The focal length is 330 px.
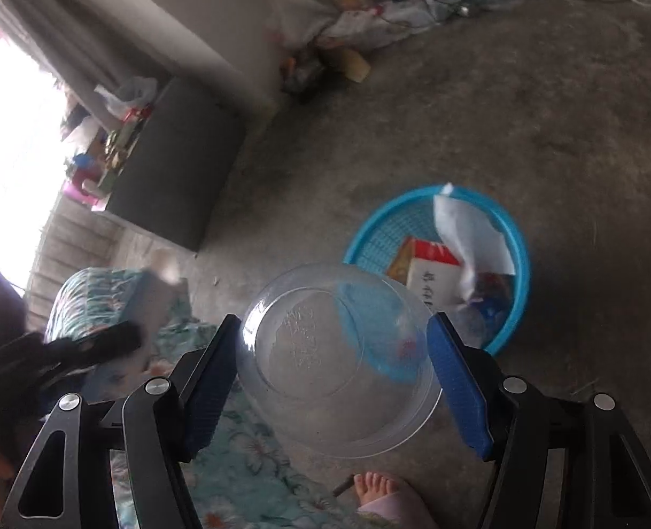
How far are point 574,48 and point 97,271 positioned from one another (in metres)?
1.203

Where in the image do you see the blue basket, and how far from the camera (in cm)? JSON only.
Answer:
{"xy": [520, 262], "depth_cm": 32.3}

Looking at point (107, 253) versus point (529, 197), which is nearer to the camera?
point (529, 197)

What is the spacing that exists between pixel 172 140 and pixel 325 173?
60.7cm

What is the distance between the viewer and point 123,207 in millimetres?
946

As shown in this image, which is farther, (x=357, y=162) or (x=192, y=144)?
(x=192, y=144)

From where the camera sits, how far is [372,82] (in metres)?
0.908

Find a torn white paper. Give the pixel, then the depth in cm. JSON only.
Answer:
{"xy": [470, 230], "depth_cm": 38.6}

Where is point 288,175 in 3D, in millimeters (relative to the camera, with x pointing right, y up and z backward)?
(-117, 276, -997)

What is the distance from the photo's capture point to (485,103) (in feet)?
2.113

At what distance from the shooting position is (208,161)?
1167mm

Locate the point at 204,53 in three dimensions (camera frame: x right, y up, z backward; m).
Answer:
(-0.459, 0.769, -0.977)

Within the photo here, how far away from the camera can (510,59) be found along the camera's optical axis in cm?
62.5

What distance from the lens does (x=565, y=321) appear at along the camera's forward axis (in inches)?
17.03

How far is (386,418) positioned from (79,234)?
2499mm

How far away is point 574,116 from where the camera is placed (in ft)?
1.630

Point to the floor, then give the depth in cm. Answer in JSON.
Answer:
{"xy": [571, 102], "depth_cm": 50.4}

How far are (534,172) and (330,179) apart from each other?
527 millimetres

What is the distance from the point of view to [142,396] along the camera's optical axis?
2.93 inches

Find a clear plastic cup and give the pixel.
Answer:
[331, 358]
